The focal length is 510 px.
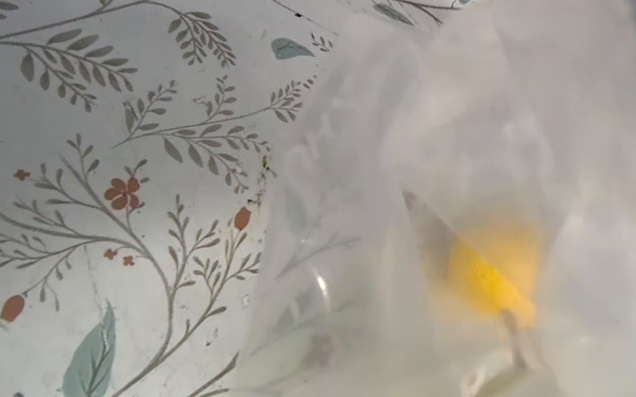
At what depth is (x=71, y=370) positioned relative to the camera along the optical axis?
0.696 feet

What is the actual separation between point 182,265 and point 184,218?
1.8 cm

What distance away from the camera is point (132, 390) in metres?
0.22

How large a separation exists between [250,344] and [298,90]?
0.12 m

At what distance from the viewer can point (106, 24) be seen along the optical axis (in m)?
0.24

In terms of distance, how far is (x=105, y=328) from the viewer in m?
0.22

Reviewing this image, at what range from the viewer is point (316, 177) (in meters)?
0.27

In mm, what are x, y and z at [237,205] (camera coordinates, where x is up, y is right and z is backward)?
(-3, -33, -250)

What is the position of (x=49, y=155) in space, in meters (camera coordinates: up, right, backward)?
(0.016, -0.097, -0.224)

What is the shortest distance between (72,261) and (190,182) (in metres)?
0.05

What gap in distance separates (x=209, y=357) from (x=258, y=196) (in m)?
0.07

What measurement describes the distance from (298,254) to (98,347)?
0.277 ft

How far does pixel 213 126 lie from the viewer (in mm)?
253

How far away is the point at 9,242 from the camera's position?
0.21 meters

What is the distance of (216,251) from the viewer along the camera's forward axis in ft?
0.79

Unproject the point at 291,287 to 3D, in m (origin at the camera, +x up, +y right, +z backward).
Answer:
(-0.038, -0.009, -0.250)

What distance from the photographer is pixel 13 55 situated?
0.742 feet
